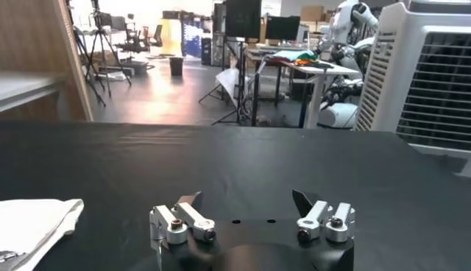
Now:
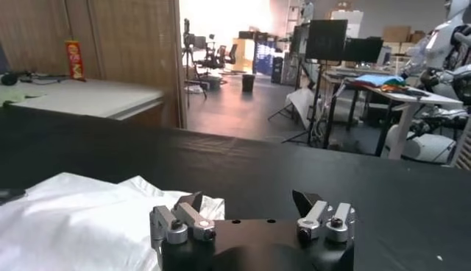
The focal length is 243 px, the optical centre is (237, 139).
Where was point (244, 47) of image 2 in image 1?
[170, 28]
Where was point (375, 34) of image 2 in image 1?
[295, 13]
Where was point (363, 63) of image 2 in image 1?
[284, 41]
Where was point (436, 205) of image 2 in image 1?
[317, 166]
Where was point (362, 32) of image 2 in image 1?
[283, 11]
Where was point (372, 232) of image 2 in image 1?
[251, 202]
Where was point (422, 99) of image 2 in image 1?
[327, 70]
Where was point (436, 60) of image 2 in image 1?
[341, 35]
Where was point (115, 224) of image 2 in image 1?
out of view
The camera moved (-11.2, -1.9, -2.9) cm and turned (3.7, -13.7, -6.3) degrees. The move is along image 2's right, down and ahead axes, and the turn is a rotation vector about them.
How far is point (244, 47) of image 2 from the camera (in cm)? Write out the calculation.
Match in image 1: (170, 28)
Lens distortion: small
Without the rotation = (170, 28) rotated by (-3.7, 13.7, 6.3) degrees = (241, 46)
Disparity in x = 241 - 244 = -3 px, too small to triangulate
Depth by eye ~ 603.2 cm
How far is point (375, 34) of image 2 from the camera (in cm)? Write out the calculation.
Match in image 1: (295, 13)
Lens distortion: small
Without the rotation = (295, 13) rotated by (-3.7, 13.7, 6.3) degrees = (373, 32)
Disparity in x = 373 - 375 = -2 px, too small to triangulate
Depth by eye ~ 587.0 cm
